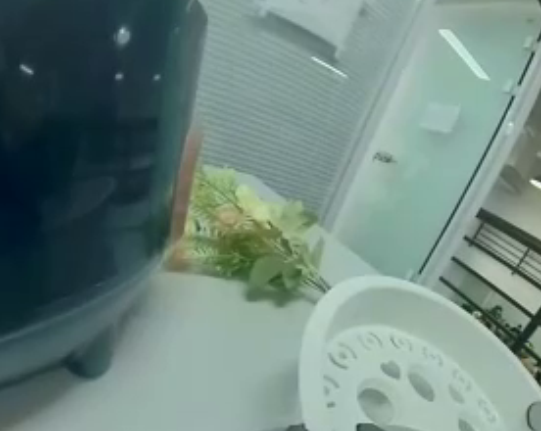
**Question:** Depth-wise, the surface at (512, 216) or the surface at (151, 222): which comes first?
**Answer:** The nearer one is the surface at (151, 222).

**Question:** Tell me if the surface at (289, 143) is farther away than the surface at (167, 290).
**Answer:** yes

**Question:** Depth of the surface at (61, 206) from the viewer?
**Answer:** Its depth is about 10.5 cm.

